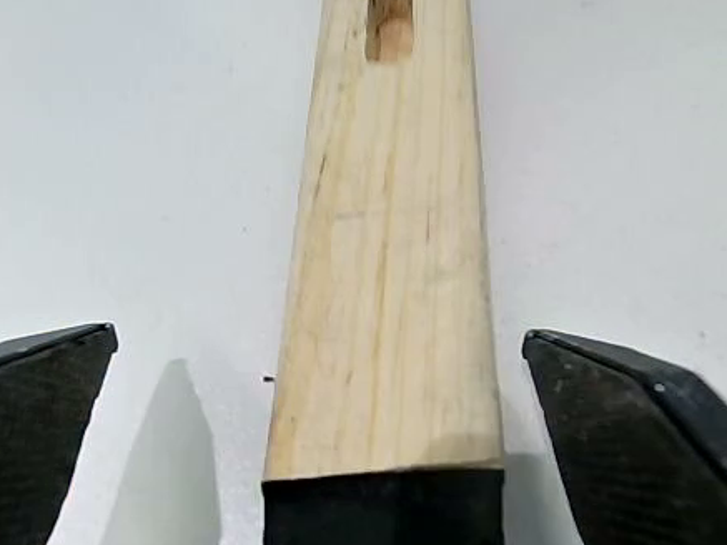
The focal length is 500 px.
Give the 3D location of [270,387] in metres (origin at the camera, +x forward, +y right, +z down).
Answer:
(0.110, -0.021, 0.026)

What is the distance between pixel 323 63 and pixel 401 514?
93 millimetres

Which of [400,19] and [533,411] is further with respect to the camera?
[400,19]

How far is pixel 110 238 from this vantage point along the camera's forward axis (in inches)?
4.80

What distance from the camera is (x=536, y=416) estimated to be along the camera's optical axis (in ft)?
0.340

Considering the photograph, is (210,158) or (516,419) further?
(210,158)

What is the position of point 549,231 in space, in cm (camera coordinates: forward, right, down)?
(11.9, 4.2, -0.9)

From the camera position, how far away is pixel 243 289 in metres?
0.120

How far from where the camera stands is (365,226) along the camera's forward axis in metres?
0.100

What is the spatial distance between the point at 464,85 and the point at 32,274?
0.111 metres

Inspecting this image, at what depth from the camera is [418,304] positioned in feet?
0.298

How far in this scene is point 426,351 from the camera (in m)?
0.087

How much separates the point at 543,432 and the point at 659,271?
0.145 ft

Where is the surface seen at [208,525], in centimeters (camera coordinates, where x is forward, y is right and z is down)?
(9.4, -3.1, 5.0)

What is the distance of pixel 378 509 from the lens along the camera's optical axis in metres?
0.074

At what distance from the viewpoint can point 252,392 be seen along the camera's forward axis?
0.108 metres

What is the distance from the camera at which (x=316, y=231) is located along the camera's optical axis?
0.100 metres

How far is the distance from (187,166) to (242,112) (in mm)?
24

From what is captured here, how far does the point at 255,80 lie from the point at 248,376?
3.46 inches

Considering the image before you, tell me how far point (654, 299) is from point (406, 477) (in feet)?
0.229

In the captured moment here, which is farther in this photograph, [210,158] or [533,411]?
[210,158]
